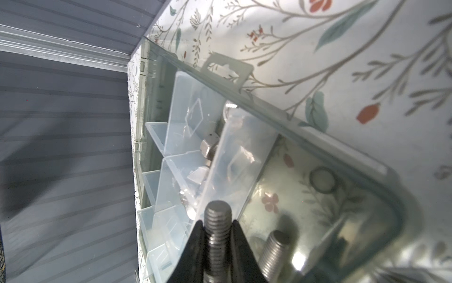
Find the offset of the silver screw located at (x=272, y=260) from the fingertip point, expressed in the gripper frame. (in centimeters) Answer in JSON. Positive means left and down and forward.
Answer: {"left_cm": -3.9, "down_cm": 3.3, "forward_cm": 0.0}
